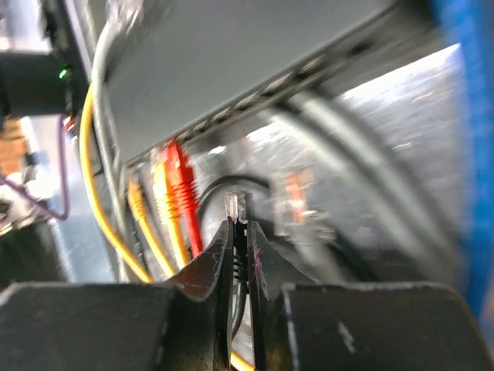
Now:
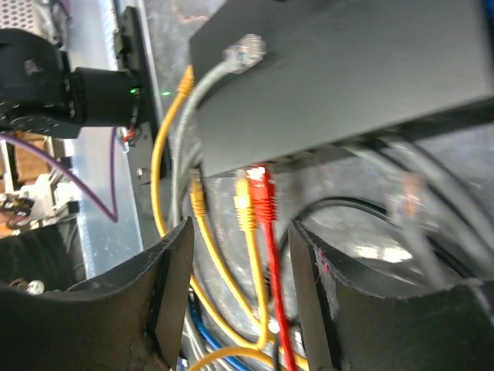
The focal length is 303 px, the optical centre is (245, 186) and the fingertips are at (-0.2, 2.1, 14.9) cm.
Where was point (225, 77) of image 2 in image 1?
[116, 41]
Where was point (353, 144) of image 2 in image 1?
[268, 107]
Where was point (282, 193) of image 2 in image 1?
[211, 175]
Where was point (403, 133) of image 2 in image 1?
[313, 87]
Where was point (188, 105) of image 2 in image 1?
[95, 81]
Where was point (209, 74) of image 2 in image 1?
[100, 39]
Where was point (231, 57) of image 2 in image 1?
[111, 12]
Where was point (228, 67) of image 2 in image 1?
[112, 26]
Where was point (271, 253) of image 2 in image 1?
[195, 245]
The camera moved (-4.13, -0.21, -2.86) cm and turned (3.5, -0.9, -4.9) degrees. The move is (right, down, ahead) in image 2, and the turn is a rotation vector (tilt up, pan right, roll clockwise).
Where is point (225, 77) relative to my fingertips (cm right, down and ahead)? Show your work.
Same point in image 1: (116, 41)
Lens distortion: small
Corrected for the turn = (116, 41) rotated by (-3.5, 0.9, 4.9) degrees = (137, 54)
Shift in x = 137 - 225 = -88 px
Pixels from centre = 137 - 245 = -108 px
Depth = (focal length · move right - pixels from centre · move ahead) / shift = (303 · (-4.13) - (-108) · (-2.86)) / (-88) = (-1251.39 - 308.88) / (-88) = -1560.27 / (-88) = 17.7 cm
Right of the camera = (x - centre x) · depth / focal length = (225 - 245) · 17.7 / 303 = -1.2 cm
Down from the camera = (y - centre y) · depth / focal length = (77 - 186) · 17.7 / 303 = -6.4 cm
From the fingertips = (right, down, depth) - fingertips = (-1.2, -6.4, 17.7) - (-0.2, 2.1, 14.9) = (-1.0, -8.5, 2.8) cm
Is that point where the fingertips would close? no
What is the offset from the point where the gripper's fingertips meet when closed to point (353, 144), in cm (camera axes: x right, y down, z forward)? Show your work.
Same point in image 1: (268, 107)
Lens distortion: small
Corrected for the turn = (268, 107) rotated by (-3.5, 0.9, 4.9) degrees = (278, 129)
Shift in x = 278 - 353 = -75 px
Pixels from centre = 278 - 245 = 33 px
Depth = (focal length · move right - pixels from centre · move ahead) / shift = (303 · (-4.13) - 33 · (-2.86)) / (-75) = (-1251.39 - (-94.38)) / (-75) = -1157.01 / (-75) = 15.4 cm
Right of the camera = (x - centre x) · depth / focal length = (353 - 245) · 15.4 / 303 = 5.5 cm
Down from the camera = (y - centre y) · depth / focal length = (144 - 186) · 15.4 / 303 = -2.1 cm
From the fingertips = (right, down, depth) - fingertips = (5.5, -2.1, 15.4) - (-0.2, 2.1, 14.9) = (5.7, -4.2, 0.5) cm
Is that point where the fingertips would close? no
